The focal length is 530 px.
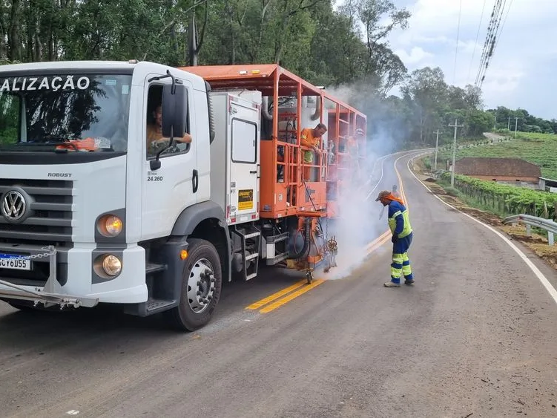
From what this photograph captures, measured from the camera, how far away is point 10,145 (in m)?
4.97

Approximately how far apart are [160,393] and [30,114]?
289 centimetres

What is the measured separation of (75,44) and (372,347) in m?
15.3

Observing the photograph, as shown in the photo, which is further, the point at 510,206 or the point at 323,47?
the point at 323,47

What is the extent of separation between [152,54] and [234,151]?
42.7 ft

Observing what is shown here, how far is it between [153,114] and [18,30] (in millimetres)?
14967

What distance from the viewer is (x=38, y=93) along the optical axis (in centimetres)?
504

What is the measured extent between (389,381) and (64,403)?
266 centimetres

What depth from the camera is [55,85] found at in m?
5.02

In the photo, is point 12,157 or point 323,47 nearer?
point 12,157

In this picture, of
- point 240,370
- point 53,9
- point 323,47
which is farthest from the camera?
point 323,47

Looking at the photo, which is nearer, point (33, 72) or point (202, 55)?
point (33, 72)

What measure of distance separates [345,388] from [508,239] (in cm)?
1443

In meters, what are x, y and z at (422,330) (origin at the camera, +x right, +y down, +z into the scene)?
(1.69, 1.42, 6.35)

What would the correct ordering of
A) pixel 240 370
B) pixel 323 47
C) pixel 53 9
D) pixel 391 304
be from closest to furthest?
1. pixel 240 370
2. pixel 391 304
3. pixel 53 9
4. pixel 323 47

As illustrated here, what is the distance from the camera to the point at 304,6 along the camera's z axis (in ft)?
128

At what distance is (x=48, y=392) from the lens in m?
4.13

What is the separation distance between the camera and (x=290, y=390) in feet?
14.3

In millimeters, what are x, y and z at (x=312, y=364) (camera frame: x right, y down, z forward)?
(318, 1451, 5015)

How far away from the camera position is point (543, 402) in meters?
4.37

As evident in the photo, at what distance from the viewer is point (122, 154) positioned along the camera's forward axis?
4.78 meters

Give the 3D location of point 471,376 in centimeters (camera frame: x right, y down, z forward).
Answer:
(174, 151, 487)

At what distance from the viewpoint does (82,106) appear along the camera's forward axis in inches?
194
